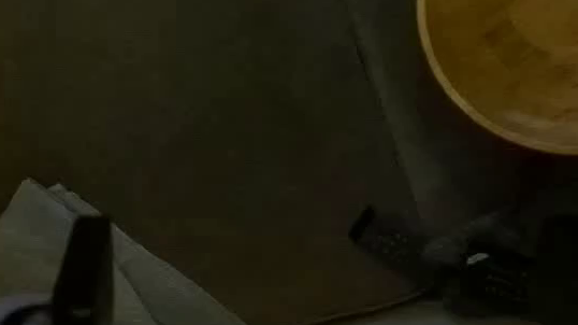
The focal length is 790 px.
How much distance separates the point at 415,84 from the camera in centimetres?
89.4

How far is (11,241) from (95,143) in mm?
158

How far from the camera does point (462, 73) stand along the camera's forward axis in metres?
0.772

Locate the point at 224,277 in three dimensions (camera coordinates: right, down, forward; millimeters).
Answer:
(-83, 143, 986)

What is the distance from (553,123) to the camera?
78.9 cm

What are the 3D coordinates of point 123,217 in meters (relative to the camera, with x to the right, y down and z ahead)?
(-0.206, 0.069, 0.958)

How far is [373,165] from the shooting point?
36.60 inches

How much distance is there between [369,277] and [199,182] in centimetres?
23.8

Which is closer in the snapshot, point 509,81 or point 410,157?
point 509,81

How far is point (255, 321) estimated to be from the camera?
1011 mm

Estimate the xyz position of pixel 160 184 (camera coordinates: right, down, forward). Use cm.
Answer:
(-15.6, 2.7, 94.4)

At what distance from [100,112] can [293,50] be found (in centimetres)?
24.0

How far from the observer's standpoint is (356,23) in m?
0.880

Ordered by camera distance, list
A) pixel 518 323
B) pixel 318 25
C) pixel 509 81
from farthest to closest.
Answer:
pixel 518 323, pixel 318 25, pixel 509 81

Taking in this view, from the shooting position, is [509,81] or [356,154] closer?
[509,81]

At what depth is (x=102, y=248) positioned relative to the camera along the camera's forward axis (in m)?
0.138

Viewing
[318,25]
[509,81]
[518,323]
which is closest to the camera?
[509,81]

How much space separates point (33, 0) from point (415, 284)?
569 millimetres

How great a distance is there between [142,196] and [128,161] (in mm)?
47

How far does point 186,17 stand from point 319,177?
24.2 centimetres

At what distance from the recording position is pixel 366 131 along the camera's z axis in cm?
91.7

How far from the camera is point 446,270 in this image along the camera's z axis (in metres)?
0.931
